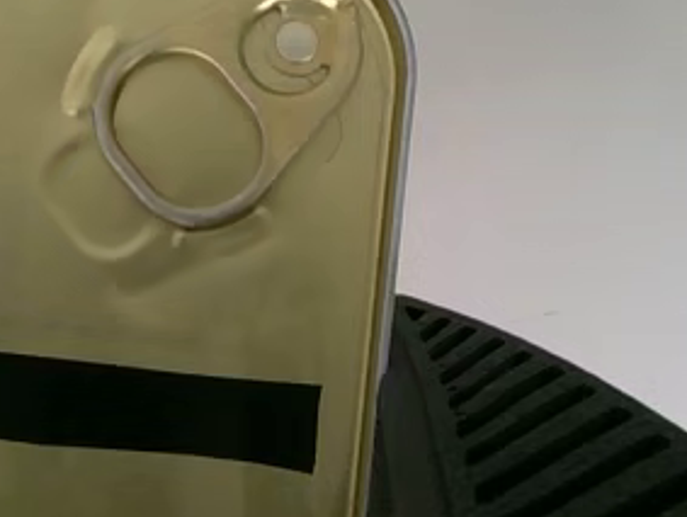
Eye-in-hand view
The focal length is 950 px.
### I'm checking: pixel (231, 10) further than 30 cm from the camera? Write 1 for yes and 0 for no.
0

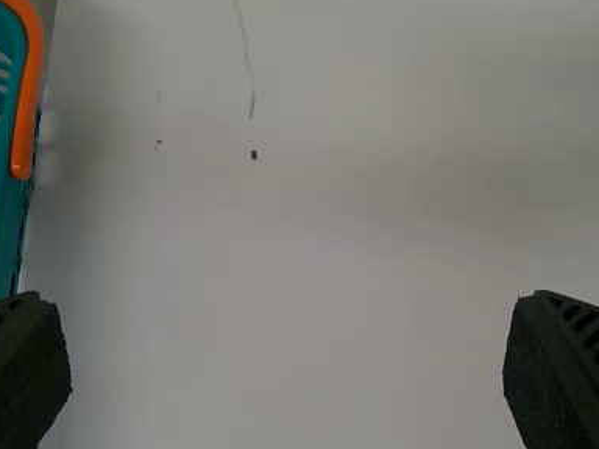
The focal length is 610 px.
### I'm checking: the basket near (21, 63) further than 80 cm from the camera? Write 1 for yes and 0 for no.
0

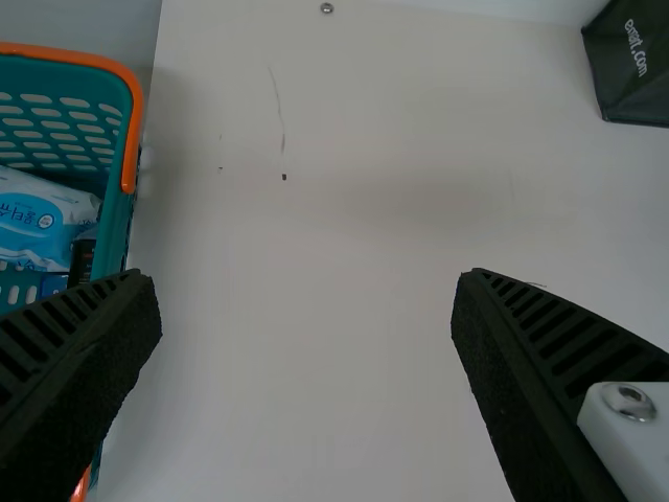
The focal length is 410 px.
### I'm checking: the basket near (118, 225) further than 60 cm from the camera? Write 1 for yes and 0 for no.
0

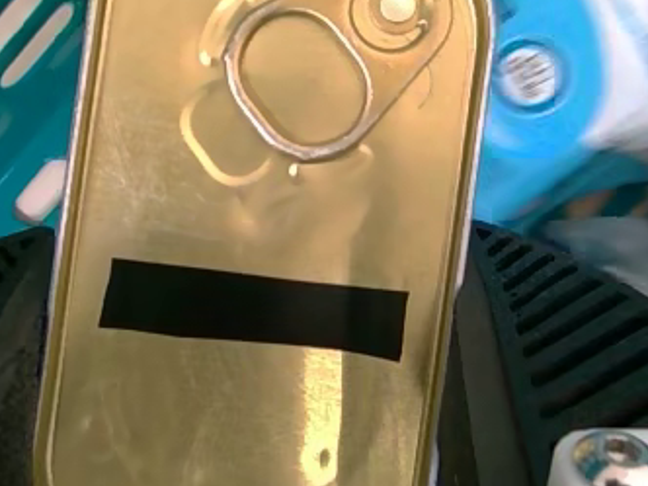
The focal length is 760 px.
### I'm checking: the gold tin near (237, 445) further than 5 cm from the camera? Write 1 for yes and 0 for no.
1

